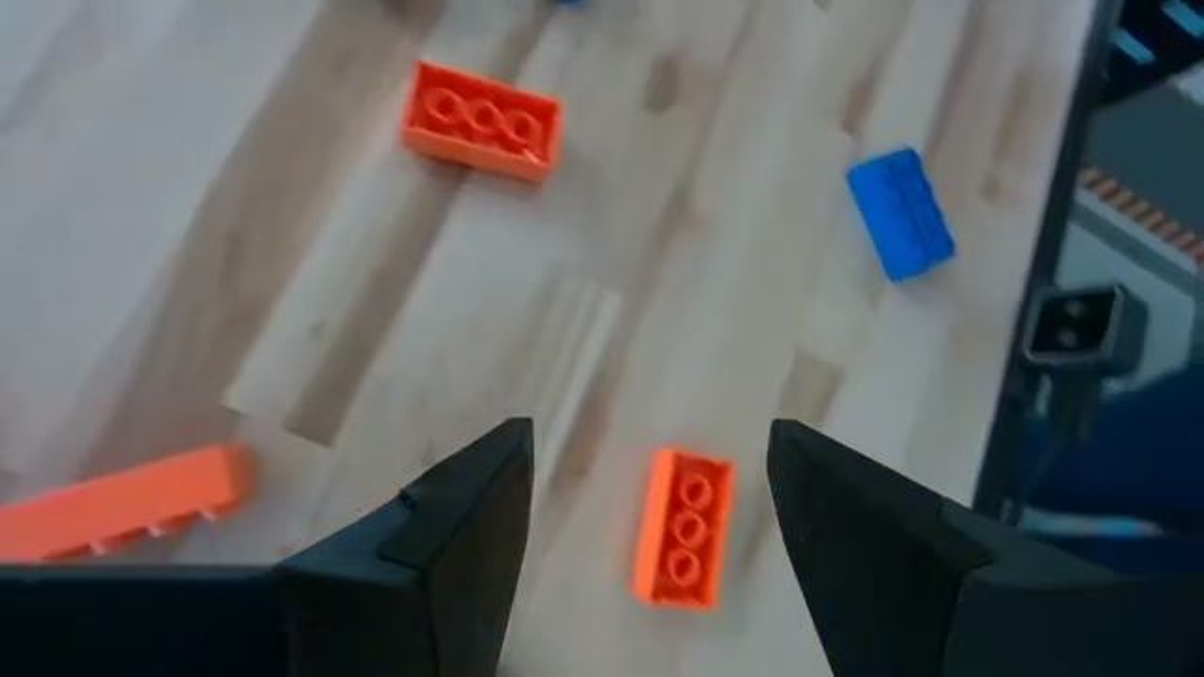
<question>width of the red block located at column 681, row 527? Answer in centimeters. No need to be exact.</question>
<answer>I'd put it at 4 cm.</answer>
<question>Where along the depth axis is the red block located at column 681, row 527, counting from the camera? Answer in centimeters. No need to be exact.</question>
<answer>Estimated at 27 cm.</answer>
